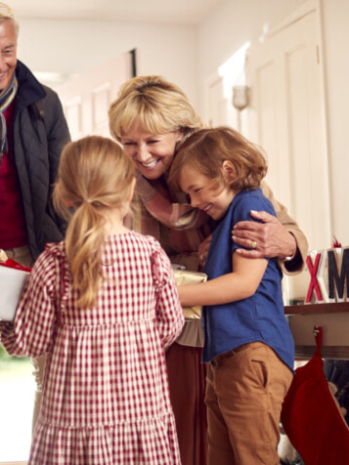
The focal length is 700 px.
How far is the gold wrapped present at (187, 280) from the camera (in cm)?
149.9
